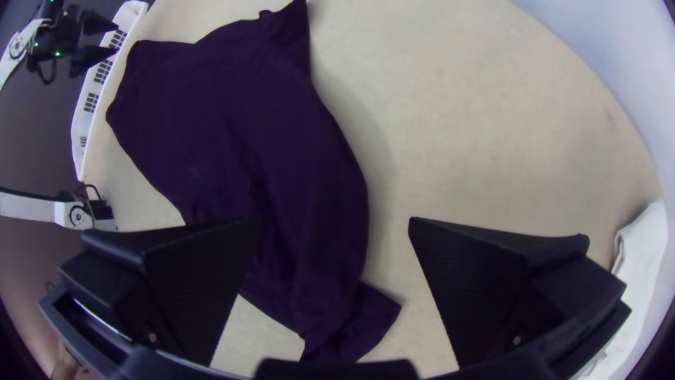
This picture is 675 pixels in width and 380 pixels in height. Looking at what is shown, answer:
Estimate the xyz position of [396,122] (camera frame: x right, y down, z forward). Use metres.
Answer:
(0.054, -0.036, 0.221)

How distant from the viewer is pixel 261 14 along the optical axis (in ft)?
0.762

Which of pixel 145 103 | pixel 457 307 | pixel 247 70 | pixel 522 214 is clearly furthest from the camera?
pixel 145 103

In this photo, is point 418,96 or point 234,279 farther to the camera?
point 418,96

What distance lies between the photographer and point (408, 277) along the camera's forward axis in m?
0.207

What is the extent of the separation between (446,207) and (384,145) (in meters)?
0.082

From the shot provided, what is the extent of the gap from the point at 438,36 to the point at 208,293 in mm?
277

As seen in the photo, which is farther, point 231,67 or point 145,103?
point 145,103

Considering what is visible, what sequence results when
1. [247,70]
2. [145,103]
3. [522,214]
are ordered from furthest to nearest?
1. [145,103]
2. [247,70]
3. [522,214]

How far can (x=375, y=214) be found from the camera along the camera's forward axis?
0.220m

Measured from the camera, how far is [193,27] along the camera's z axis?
304 mm

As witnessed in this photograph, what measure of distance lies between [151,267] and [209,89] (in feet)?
0.860

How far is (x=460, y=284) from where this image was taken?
65mm

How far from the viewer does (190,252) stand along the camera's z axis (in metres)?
0.055

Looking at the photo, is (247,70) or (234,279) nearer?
(234,279)

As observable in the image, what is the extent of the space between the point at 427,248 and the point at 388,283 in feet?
0.486

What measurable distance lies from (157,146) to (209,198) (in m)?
0.137

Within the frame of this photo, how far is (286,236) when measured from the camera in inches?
8.68

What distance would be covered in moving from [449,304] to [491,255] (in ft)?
0.108

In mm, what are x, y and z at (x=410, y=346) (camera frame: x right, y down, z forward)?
(79, 202, 198)

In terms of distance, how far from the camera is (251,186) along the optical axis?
23.1 cm

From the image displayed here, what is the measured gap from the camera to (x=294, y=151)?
21.0cm

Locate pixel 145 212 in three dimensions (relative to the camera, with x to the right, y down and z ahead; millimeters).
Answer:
(-319, 84, 298)
